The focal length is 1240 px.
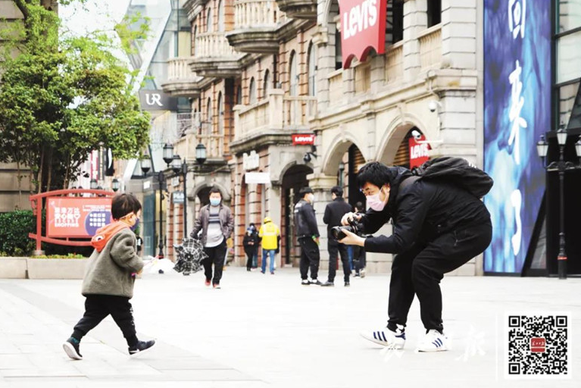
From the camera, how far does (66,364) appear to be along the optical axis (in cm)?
903

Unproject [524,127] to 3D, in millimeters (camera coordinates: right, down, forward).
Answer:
(4897, -1387, 25930)

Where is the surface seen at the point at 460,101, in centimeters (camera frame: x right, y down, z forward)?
(379, -204, 2752)

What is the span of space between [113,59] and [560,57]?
11.8 metres

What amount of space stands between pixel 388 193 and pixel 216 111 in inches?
1783

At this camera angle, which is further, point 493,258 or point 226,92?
point 226,92

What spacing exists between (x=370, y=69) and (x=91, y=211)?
28.3 feet

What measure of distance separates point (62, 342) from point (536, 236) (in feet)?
53.1

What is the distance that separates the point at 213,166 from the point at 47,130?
2263cm

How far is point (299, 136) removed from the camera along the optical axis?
3750cm

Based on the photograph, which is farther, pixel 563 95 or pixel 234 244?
pixel 234 244

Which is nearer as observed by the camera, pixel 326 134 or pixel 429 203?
pixel 429 203

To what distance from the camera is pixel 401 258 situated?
988 centimetres

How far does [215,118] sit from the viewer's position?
54.5 m

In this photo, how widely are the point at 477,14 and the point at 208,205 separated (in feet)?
29.9

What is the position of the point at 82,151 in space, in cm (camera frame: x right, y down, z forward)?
(-526, -108, 3139)

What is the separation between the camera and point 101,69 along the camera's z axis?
103 feet

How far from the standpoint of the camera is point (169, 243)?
2406 inches

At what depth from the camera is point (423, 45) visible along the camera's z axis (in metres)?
29.4

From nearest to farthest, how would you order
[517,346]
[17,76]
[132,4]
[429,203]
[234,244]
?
[517,346]
[429,203]
[17,76]
[234,244]
[132,4]

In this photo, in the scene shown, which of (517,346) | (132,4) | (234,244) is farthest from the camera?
(132,4)

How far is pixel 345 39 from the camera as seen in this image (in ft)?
111

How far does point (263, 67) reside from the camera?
46.4m
